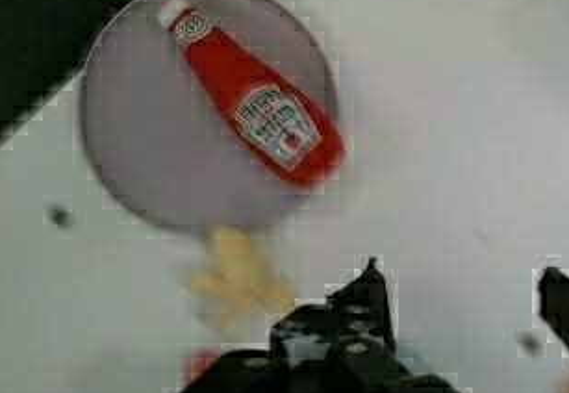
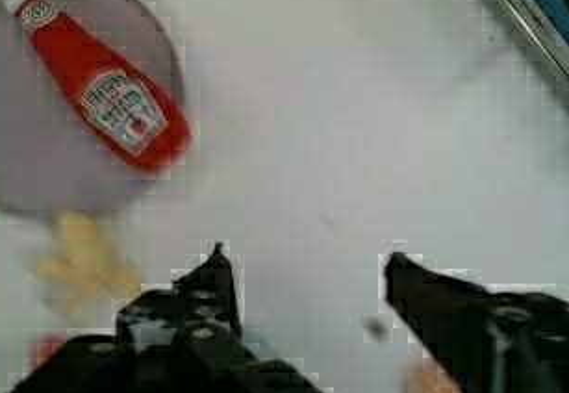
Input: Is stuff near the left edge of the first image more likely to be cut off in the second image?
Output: yes
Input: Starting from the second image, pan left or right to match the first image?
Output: left
